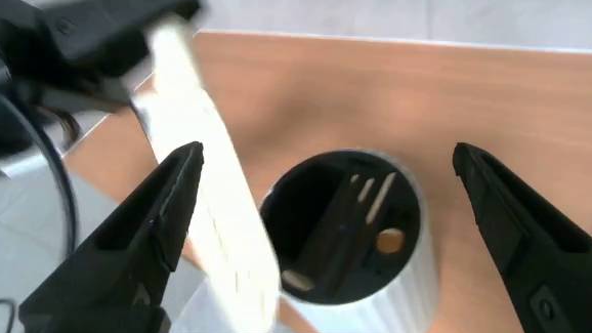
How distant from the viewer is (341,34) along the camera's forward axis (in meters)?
0.807

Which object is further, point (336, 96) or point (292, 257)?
point (336, 96)

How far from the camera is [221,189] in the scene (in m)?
0.207

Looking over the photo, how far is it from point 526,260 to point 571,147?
508mm

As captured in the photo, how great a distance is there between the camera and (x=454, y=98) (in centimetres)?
59.2

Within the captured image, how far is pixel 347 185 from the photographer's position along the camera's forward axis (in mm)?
298

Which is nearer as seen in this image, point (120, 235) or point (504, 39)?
point (120, 235)

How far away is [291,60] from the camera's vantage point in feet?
2.818

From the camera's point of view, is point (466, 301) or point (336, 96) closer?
point (466, 301)

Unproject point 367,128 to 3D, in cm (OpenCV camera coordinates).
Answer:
(13.3, -7.1, 62.4)

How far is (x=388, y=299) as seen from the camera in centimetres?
24.2

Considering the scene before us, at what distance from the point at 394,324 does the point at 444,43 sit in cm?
60.4

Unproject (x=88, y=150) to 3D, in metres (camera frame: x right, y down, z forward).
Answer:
(-0.593, -0.047, 0.971)

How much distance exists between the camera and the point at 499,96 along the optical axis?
0.558 m

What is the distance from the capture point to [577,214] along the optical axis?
40.7 centimetres

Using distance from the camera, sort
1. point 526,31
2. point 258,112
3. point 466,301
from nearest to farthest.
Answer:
point 466,301 < point 526,31 < point 258,112

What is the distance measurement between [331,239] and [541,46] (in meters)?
0.578

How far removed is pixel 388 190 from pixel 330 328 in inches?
4.77

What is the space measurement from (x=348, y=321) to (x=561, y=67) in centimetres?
58.4

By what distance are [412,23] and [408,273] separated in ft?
1.963

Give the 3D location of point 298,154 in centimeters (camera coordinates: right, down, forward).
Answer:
(0.5, -2.4, 64.4)

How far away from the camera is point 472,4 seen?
23.05 inches

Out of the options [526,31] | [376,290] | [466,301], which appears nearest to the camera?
[376,290]
